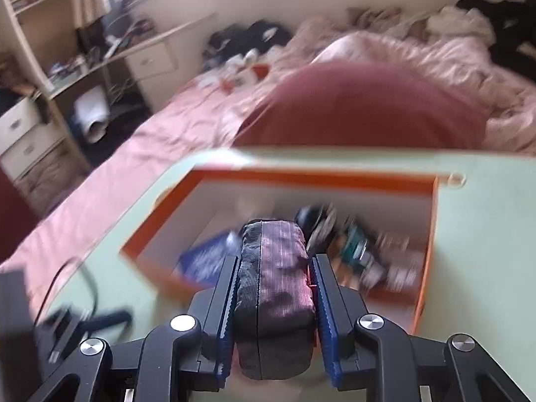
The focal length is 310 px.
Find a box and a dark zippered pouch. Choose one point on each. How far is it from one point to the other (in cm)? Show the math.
Box: at (389, 204), depth ≈ 23.6 cm
Dark zippered pouch: at (272, 284), depth ≈ 10.2 cm
Difference in the image plane ≈ 9.6 cm
Depth difference = 23.6 - 10.2 = 13.4 cm
Total distance = sqrt(difference in the image plane^2 + depth difference^2) = sqrt(9.6^2 + 13.4^2) = 16.5 cm
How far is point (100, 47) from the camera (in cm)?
173.5
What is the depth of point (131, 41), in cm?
167.9
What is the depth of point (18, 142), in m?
1.428
